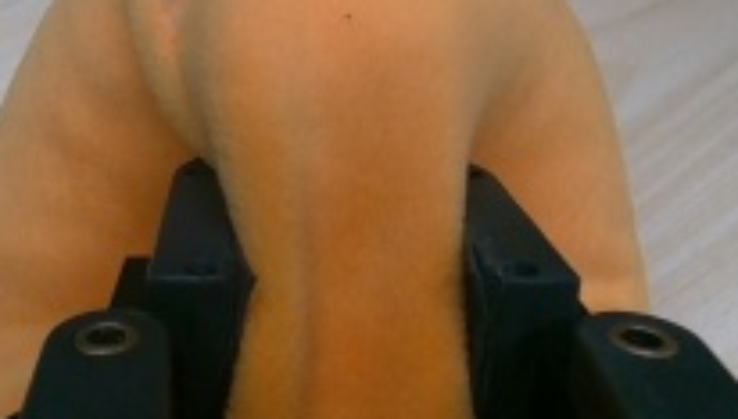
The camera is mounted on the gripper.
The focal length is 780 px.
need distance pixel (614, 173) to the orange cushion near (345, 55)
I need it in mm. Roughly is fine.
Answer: 59 mm
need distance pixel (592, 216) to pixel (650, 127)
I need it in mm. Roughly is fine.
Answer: 114 mm
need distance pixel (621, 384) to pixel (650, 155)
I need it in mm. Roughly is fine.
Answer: 163 mm
